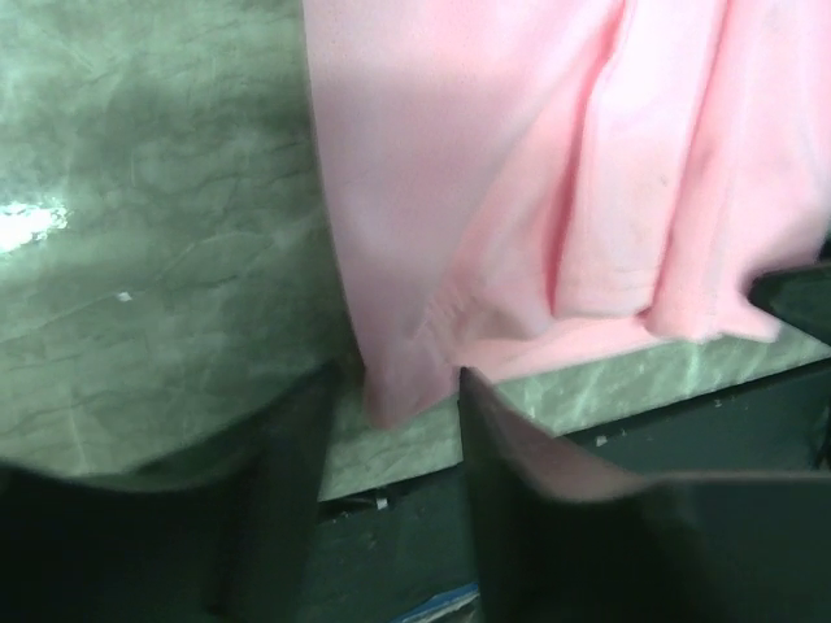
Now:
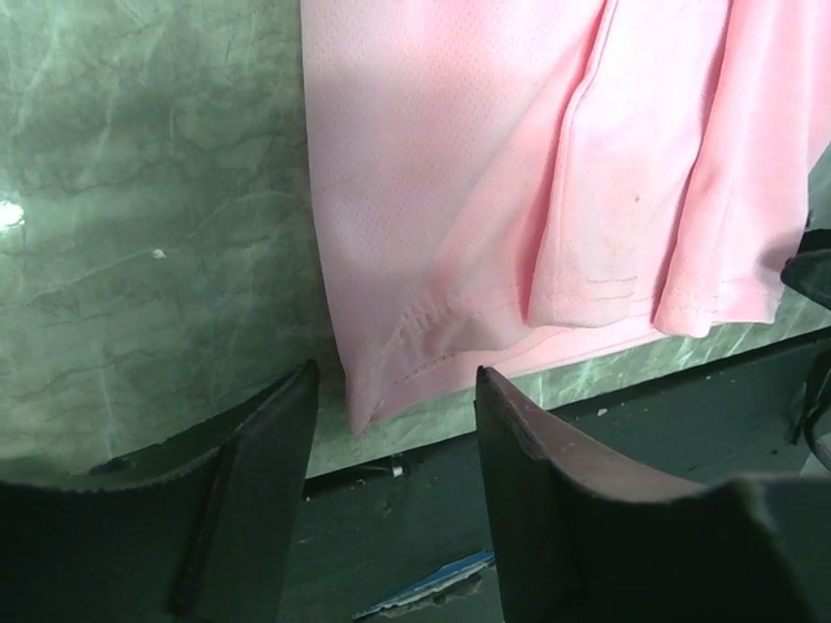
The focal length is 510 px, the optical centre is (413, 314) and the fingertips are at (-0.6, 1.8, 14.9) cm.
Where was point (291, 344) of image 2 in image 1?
[265, 381]
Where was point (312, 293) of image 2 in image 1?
[284, 332]
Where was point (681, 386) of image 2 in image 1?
[688, 412]
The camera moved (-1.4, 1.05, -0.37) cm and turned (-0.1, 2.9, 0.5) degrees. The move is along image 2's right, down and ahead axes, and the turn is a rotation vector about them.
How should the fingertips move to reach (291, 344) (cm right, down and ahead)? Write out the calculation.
In image 1: (265, 381)
Lens distortion: small
With the camera's turn undone = (265, 381) rotated by (0.1, -2.9, -0.5) degrees = (237, 383)
Parallax in x = 237 - 291 = -54 px
Pixels from centre = 237 - 413 = -176 px
Depth = (focal length * move right - pixels from centre * move ahead) / parallax = (510 * (-1.4) - (-176) * (-0.37)) / (-54) = (-714 - 65.12) / (-54) = -779.12 / (-54) = 14.4 cm
Right of the camera = (x - centre x) * depth / focal length = (291 - 413) * 14.4 / 510 = -3.4 cm
Down from the camera = (y - centre y) * depth / focal length = (344 - 314) * 14.4 / 510 = 0.8 cm
Offset = (right, down, depth) - fingertips = (-3.4, 0.8, 14.4) - (-0.6, 1.8, 14.9) = (-2.8, -1.0, -0.5) cm
Would the fingertips close on that exact spot? maybe
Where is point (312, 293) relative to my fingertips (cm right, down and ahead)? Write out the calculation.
In image 1: (284, 332)
Lens distortion: small
With the camera's turn undone = (284, 332) rotated by (0.1, -2.9, -0.5) degrees = (256, 333)
Parallax in x = 256 - 312 = -56 px
Pixels from centre = 256 - 413 = -157 px
Depth = (focal length * move right - pixels from centre * move ahead) / parallax = (510 * (-1.4) - (-157) * (-0.37)) / (-56) = (-714 - 58.09) / (-56) = -772.09 / (-56) = 13.8 cm
Right of the camera = (x - centre x) * depth / focal length = (312 - 413) * 13.8 / 510 = -2.7 cm
Down from the camera = (y - centre y) * depth / focal length = (293 - 314) * 13.8 / 510 = -0.6 cm
Offset = (right, down, depth) - fingertips = (-2.7, -0.6, 13.8) - (-0.6, 1.8, 14.9) = (-2.1, -2.4, -1.1) cm
Would the fingertips close on that exact spot? no
